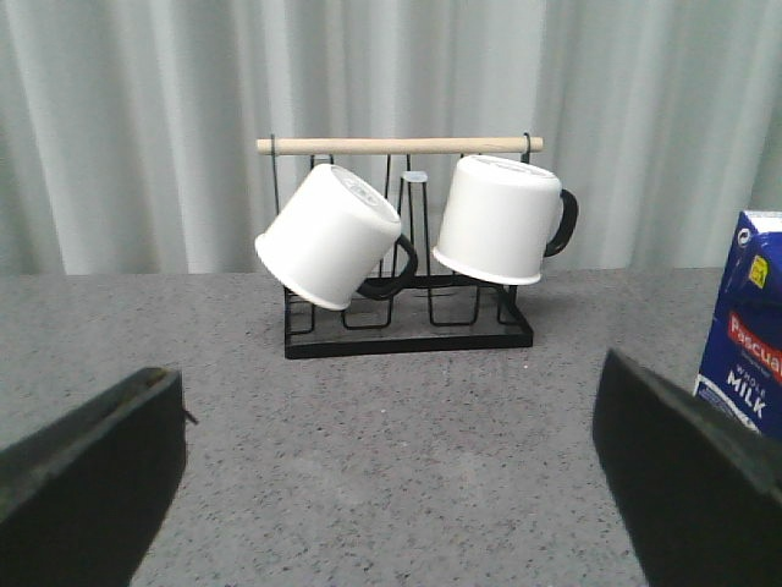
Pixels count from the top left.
Q1. How far past the fingertips, in the pointing direction, is the milk carton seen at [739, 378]?
A1. 161 millimetres

Q2. Left or right of the claw is the milk carton?
A2. Right

Q3. From the jaws, how far left or right is the HOME mug seen at [337, 226]?
A3. 35 millimetres left

Q4. Approach-axis distance from fingertips to the HOME mug seen at [337, 226], please.
A4. 336 millimetres

